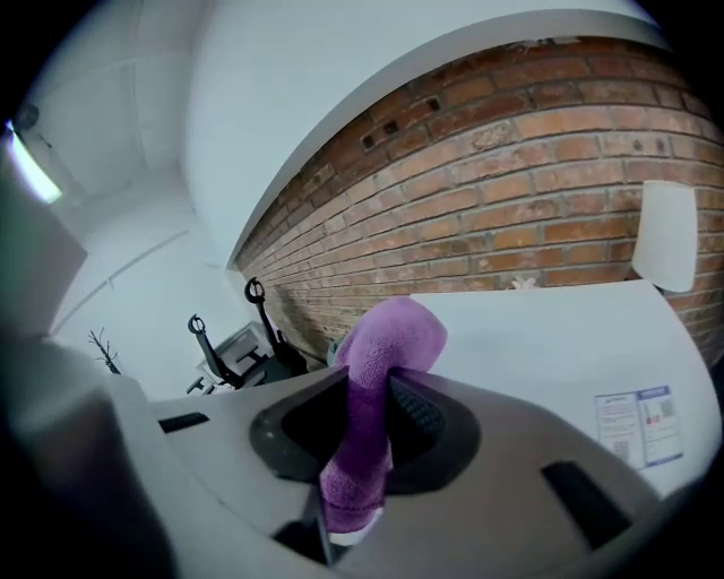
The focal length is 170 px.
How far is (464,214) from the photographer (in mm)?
371

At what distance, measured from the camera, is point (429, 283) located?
1.749 ft

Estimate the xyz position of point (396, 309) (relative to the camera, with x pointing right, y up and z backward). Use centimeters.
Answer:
(2.1, -1.9, -12.3)

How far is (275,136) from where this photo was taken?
370 mm

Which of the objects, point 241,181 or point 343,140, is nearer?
point 343,140

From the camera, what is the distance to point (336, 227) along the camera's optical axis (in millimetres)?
634

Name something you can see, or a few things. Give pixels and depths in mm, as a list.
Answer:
- cloth [385,351]: 102 mm

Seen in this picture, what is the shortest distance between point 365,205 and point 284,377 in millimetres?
1211

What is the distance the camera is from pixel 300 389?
0.069 metres

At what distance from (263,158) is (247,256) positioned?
1.372m

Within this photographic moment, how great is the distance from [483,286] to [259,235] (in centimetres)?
132.4

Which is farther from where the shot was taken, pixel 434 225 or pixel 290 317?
pixel 290 317

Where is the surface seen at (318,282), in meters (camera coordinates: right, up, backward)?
(-0.273, 0.006, -0.921)

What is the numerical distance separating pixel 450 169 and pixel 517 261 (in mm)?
280

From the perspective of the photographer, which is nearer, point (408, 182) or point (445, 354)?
point (445, 354)

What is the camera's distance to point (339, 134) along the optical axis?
1.363 feet

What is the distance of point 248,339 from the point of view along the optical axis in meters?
1.559

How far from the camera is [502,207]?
0.310 meters
